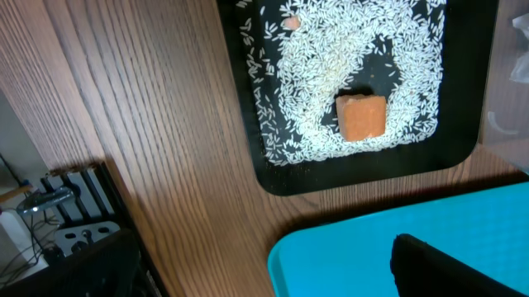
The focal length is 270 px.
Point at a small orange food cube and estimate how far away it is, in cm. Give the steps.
Location: (360, 110)
Edges: (338, 119), (385, 116)
Size in pixels = sqrt((385 - 338)^2 + (119 - 116)^2) = 47 px
True size: about 3.9 cm
Depth = focal length * true size / size in pixels = 270 * 3.9 / 47 = 22.4 cm
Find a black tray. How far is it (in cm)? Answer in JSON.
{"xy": [432, 155], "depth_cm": 26.2}
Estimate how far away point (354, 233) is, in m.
0.307
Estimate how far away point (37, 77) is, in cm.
22.9
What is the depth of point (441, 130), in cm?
25.5
